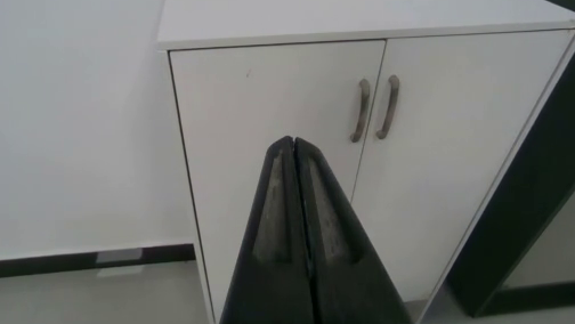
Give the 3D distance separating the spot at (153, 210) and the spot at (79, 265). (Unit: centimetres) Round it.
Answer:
Around 30 cm, point to point.
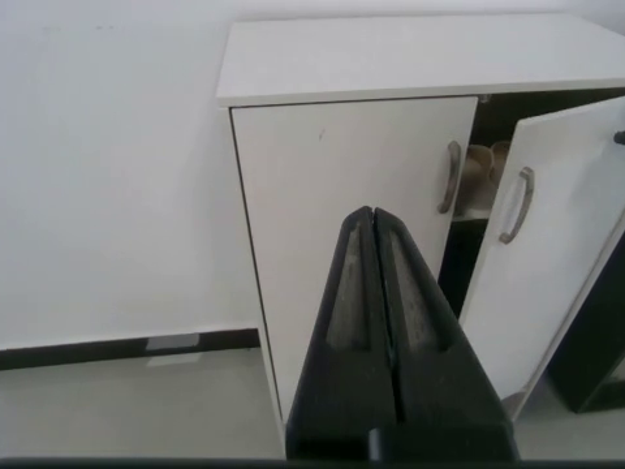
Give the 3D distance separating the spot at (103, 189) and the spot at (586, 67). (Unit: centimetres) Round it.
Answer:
Around 79 cm, point to point.
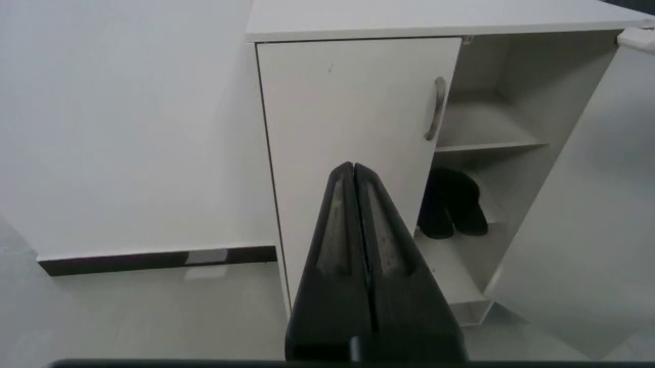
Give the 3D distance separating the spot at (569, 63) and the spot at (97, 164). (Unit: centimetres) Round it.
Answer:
Around 103 cm, point to point.
